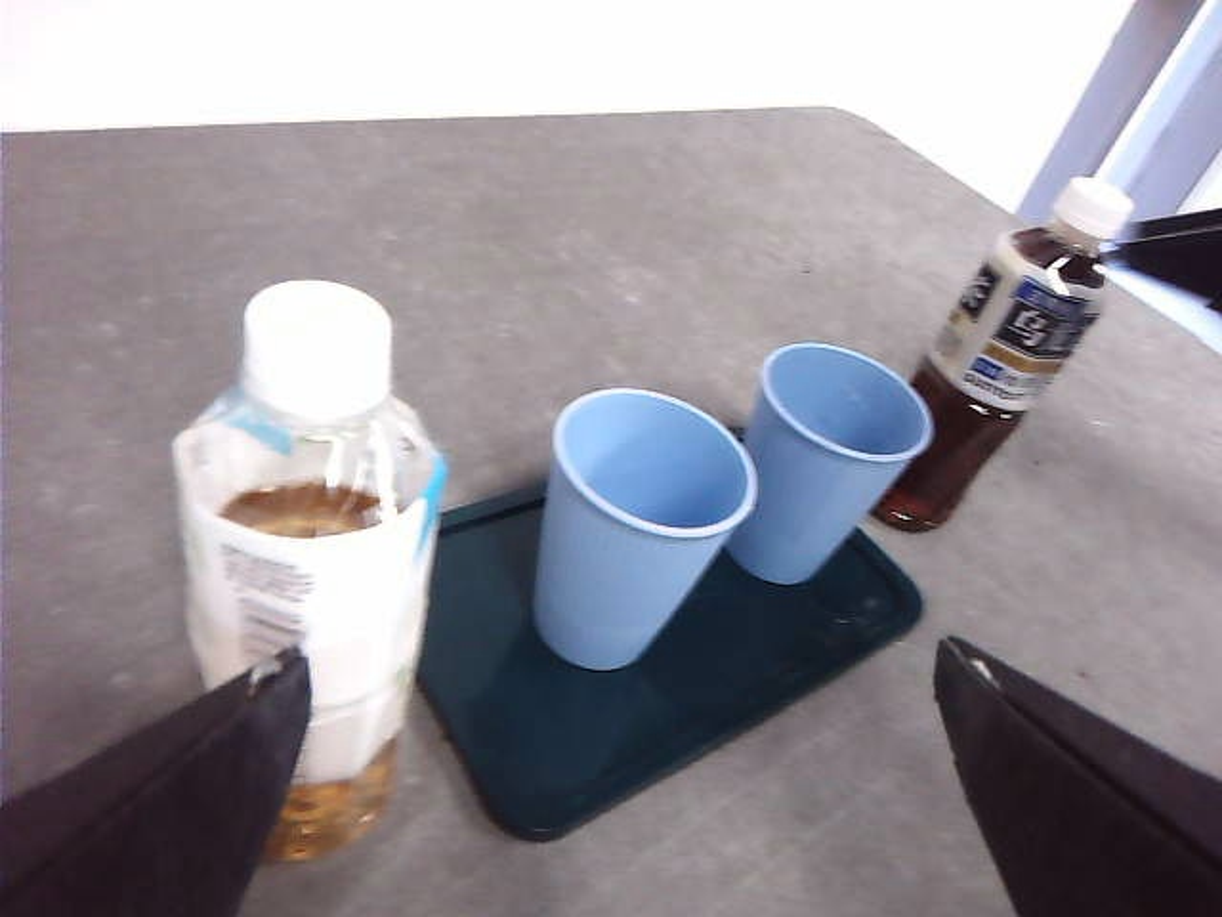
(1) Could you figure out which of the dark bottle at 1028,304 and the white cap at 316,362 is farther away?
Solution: Looks like the dark bottle.
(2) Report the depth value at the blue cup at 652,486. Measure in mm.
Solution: Around 395 mm.
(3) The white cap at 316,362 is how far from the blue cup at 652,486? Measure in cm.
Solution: ~22.6 cm
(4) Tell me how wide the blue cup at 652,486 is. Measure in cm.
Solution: About 7.5 cm.
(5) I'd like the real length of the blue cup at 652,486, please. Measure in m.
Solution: I'd say 0.120 m.
